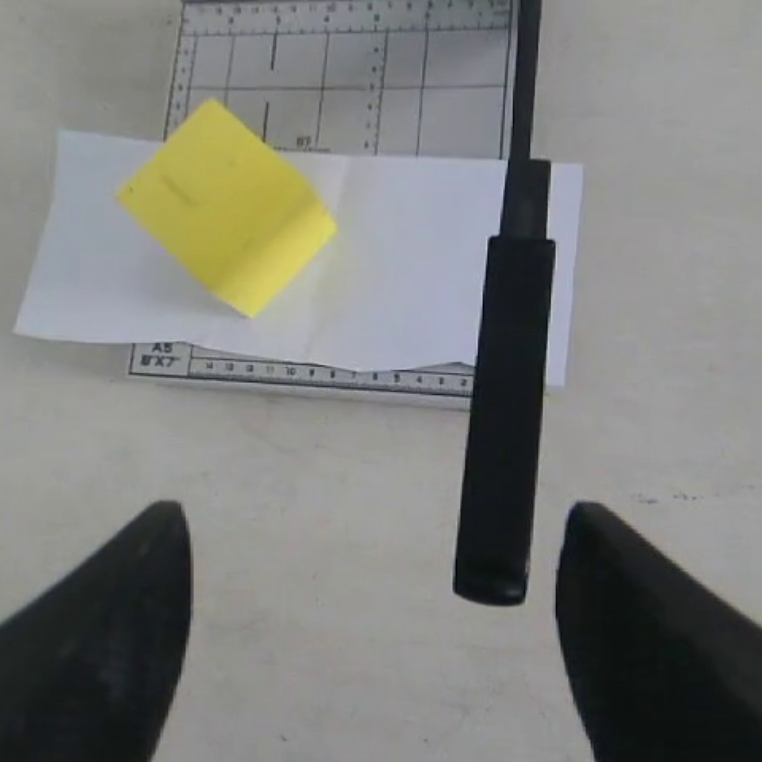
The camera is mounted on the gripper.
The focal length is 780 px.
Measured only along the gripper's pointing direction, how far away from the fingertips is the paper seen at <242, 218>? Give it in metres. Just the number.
0.221
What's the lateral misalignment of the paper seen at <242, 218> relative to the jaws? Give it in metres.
0.053 to the left
